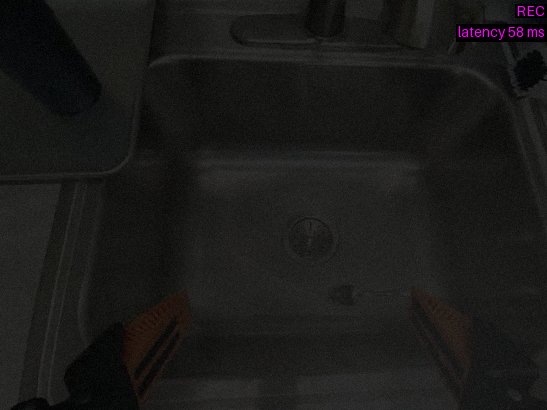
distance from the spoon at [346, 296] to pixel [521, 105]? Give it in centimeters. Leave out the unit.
39.6
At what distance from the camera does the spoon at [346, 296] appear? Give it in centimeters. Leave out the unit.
48.4
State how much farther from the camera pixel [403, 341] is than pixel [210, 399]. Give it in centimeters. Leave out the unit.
14.0
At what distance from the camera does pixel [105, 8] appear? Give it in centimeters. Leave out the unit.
43.4
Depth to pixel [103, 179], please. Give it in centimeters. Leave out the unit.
34.6
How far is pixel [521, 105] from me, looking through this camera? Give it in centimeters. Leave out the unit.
37.8
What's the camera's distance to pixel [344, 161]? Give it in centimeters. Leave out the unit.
56.8
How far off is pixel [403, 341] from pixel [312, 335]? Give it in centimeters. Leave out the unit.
14.9
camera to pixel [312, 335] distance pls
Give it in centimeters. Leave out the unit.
44.6
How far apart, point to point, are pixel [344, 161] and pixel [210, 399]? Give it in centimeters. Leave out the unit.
46.4
